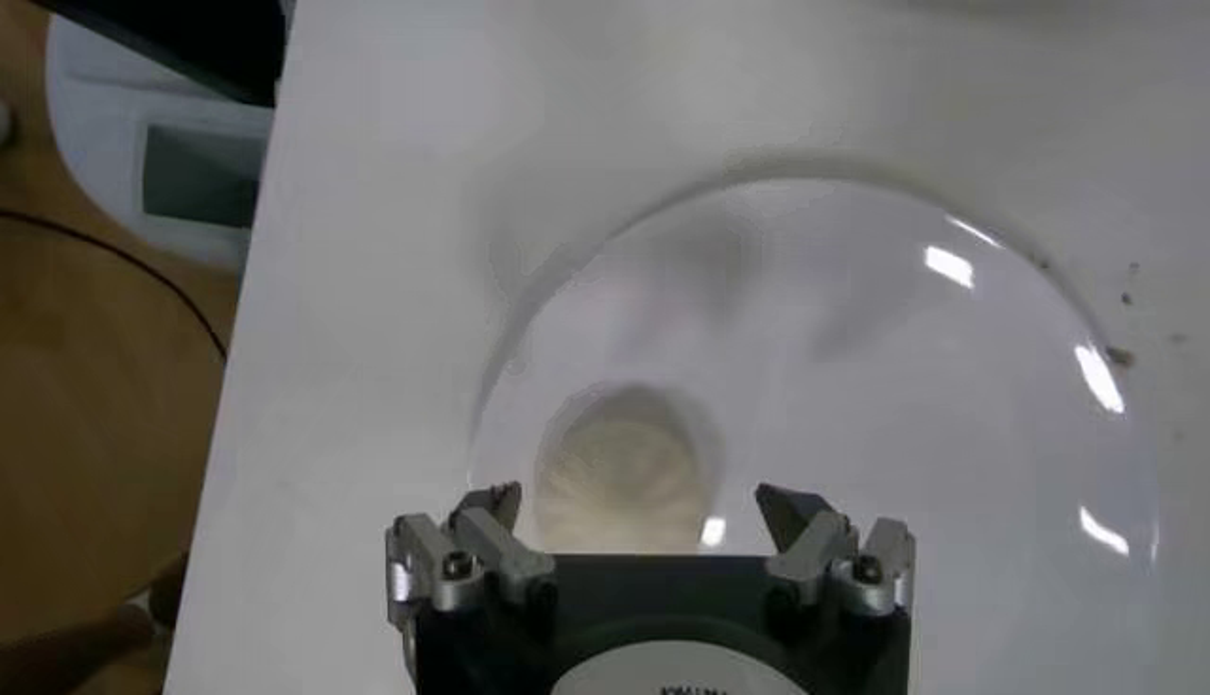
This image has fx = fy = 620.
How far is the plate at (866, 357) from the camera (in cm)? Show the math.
True span ≈ 31.8 cm
Opposite edges: (543, 301), (1157, 537)
Span in the image = √((1157 - 543)² + (537 - 301)²) = 658 px
Depth = focal length · true span / span in the image = 620 · 31.8 / 658 = 30.0 cm
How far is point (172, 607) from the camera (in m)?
0.967
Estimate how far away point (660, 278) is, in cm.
29.6
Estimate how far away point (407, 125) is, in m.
0.320
